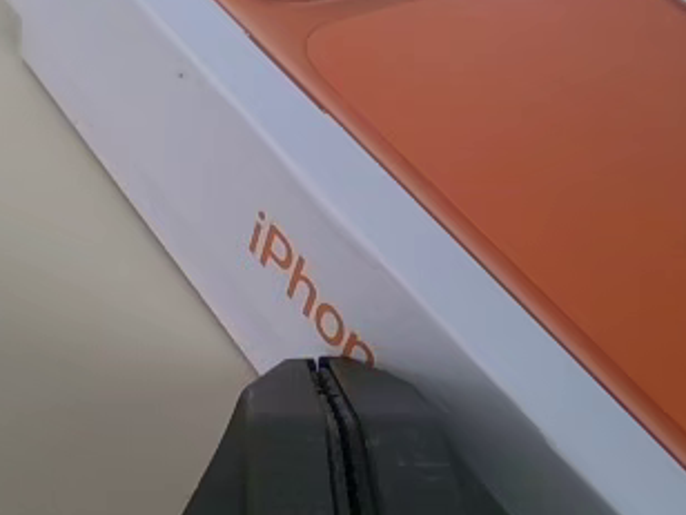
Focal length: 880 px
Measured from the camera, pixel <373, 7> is 12.4 cm away.
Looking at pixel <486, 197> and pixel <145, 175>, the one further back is pixel <145, 175>.
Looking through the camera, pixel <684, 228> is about 11.0 cm away.
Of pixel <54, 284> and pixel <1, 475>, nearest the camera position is pixel <1, 475>.
